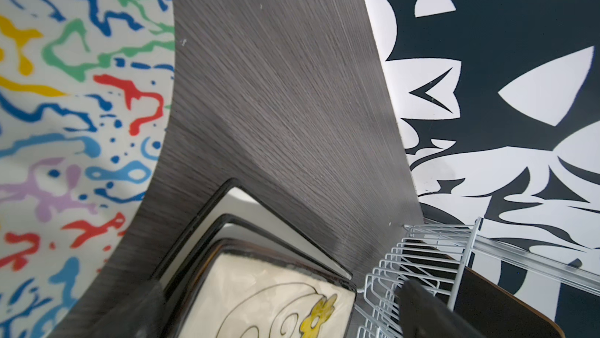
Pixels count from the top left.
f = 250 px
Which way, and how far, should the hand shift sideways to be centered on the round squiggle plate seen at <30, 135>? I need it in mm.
Left 79 millimeters.
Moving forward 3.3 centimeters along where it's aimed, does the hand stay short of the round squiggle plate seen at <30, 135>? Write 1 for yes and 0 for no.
0
